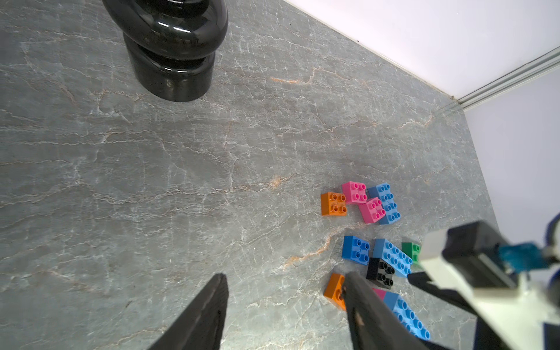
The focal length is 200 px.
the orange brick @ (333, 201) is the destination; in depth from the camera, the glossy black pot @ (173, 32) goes farther
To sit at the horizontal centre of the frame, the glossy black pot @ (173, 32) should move right.
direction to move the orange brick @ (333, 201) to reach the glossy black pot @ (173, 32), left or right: left
